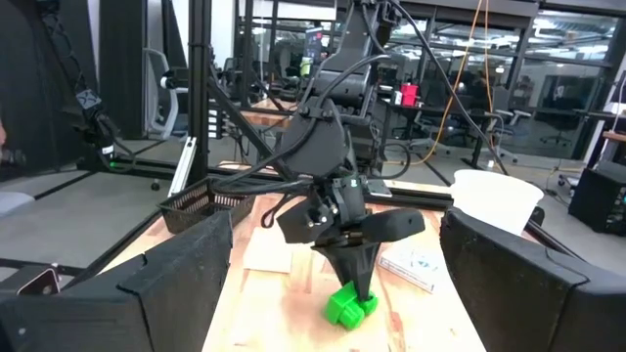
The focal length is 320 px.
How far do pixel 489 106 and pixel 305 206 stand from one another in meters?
4.724

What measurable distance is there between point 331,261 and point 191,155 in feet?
1.383

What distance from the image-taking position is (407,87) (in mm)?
3542

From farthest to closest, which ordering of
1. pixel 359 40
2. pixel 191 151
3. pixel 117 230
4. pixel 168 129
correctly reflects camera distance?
1. pixel 168 129
2. pixel 117 230
3. pixel 191 151
4. pixel 359 40

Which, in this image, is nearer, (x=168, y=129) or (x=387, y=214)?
(x=387, y=214)

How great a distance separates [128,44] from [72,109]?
127.73 inches

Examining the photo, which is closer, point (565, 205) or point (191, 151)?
point (191, 151)

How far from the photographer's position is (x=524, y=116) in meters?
4.442

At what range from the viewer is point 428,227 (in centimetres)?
64.0

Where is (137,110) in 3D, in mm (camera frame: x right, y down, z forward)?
(-1911, -678, 3476)

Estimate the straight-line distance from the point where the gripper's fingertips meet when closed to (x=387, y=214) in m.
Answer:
0.224

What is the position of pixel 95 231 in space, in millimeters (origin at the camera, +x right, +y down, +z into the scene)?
(-1387, 378, 2023)

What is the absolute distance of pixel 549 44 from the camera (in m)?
4.145

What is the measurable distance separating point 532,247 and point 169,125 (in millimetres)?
2711

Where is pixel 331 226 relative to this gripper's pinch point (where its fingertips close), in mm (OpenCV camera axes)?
(12, 41, 246)

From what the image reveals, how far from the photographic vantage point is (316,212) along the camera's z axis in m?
0.333

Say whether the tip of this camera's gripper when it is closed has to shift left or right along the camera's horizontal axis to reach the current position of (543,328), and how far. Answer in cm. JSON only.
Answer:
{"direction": "right", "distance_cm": 3.7}

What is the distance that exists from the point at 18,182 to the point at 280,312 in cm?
326.3

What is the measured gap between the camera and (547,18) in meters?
4.045

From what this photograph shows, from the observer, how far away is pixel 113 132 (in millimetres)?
740

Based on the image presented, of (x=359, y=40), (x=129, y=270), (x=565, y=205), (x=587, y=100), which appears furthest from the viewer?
(x=587, y=100)

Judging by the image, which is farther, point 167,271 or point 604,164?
point 604,164

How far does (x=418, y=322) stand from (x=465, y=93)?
4.557 m

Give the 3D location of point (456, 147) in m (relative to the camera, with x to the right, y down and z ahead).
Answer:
(2.162, -0.379, 4.712)

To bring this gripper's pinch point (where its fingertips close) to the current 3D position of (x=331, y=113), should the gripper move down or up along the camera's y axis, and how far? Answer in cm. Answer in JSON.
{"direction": "up", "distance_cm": 7.4}

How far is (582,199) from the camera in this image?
284.6cm

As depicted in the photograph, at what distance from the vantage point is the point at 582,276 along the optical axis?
62 millimetres
